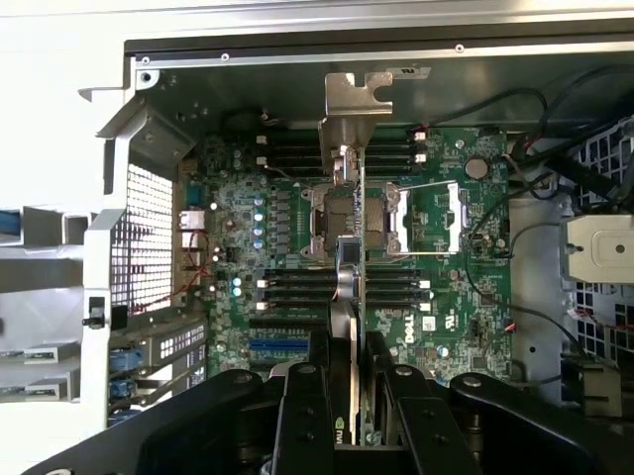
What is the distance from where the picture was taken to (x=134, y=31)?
0.776 feet

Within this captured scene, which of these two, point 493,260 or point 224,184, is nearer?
point 493,260

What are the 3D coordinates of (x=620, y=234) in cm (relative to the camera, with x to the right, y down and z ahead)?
(21.2, -0.6, 26.9)

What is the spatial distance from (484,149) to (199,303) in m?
0.307

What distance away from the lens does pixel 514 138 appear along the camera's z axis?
1.184 ft

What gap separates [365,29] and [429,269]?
8.49 inches

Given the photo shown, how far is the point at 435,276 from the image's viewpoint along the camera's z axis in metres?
0.360

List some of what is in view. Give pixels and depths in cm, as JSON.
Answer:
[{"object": "gpu", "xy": [348, 268], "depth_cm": 15.7}]

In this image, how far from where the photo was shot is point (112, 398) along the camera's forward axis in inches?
10.17

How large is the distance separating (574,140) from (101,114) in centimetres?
38.2

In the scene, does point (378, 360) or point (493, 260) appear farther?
point (493, 260)

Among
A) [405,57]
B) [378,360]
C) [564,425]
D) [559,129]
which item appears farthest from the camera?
[559,129]

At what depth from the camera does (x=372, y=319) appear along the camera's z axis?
364 millimetres

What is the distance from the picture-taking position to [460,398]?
10.1 centimetres

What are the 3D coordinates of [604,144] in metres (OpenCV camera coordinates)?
(0.238, -0.080, 0.319)

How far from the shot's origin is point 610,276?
26.8cm

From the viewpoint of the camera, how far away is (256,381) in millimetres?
104

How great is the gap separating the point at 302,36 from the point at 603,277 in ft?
0.847
